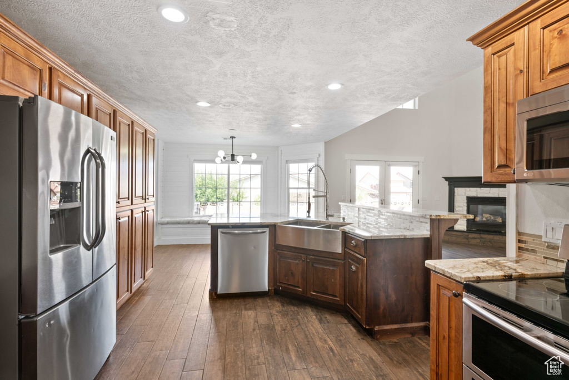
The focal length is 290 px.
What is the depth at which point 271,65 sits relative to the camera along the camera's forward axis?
2439mm

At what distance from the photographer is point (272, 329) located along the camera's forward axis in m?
2.65

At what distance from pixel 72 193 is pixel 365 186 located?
6302 millimetres

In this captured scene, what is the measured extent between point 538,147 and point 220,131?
15.3 ft

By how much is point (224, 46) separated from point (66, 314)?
6.48 feet

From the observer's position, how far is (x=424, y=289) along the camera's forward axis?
2576 mm

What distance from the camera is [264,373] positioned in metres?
2.01

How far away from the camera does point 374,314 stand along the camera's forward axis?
2494mm

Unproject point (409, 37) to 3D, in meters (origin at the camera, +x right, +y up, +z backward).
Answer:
(0.85, 1.04, -1.96)

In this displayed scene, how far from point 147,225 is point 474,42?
385cm

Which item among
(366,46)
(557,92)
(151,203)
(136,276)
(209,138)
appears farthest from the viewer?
(209,138)

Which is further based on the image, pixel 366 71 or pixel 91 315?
pixel 366 71

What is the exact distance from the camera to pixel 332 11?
1.69m

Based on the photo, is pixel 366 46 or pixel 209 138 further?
pixel 209 138

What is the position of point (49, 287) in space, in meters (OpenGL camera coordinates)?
(-1.21, -0.50, -1.47)

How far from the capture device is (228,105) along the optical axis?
12.0 feet

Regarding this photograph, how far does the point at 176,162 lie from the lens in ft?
22.3

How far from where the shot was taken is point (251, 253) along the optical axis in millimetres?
3420

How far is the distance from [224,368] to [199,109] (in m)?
3.05

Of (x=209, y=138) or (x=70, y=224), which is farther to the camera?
(x=209, y=138)

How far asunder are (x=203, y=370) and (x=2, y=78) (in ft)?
6.94

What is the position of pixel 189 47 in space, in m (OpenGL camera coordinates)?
(-0.70, 1.06, -2.13)

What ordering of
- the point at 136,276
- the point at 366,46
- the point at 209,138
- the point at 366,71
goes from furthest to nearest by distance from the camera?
the point at 209,138
the point at 136,276
the point at 366,71
the point at 366,46
